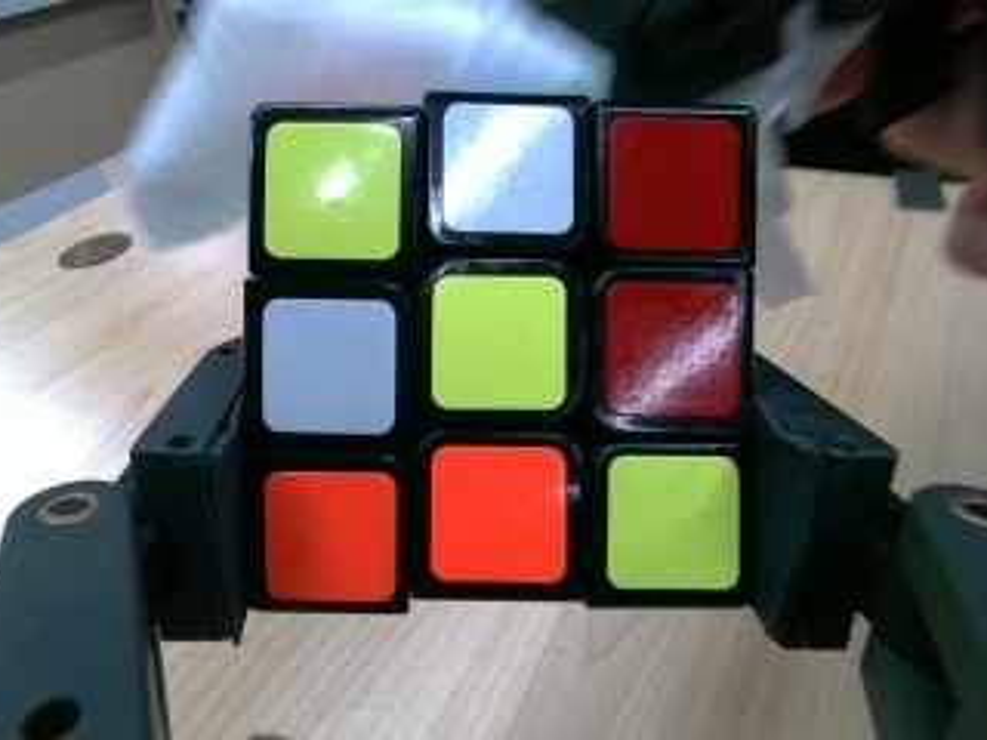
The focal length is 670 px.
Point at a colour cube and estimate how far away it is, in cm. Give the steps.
Position in the image: (501, 285)
Edge pixels: (248, 351), (751, 351)
Size in the image = 751 - 248 = 503 px
True size: about 6.0 cm
Distance = focal length * true size / size in the image = 670 * 6.0 / 503 = 8.0 cm
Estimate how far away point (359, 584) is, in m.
0.081
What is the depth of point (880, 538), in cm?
7.0
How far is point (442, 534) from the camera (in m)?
0.081
